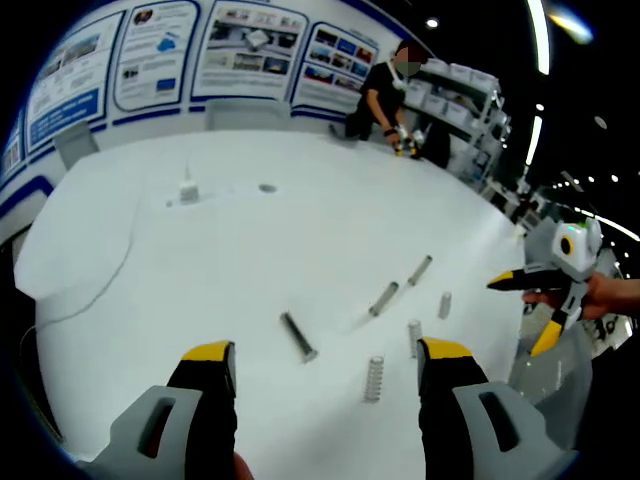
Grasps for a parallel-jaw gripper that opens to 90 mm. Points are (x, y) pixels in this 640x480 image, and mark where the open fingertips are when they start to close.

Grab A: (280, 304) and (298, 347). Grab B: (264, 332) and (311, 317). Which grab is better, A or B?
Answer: B

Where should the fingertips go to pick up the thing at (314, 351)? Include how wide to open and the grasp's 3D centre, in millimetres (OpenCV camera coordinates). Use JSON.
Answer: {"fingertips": [[284, 344], [308, 330]], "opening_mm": 33, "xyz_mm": [-29, 98, 210]}

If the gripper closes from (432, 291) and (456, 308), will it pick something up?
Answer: Yes

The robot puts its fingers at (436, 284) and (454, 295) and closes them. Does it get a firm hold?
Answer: No

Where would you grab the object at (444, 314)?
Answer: [[434, 298], [454, 310]]

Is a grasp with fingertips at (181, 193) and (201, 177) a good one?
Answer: No

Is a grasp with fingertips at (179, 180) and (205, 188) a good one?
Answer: Yes

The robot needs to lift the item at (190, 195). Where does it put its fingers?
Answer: [[172, 188], [204, 184]]

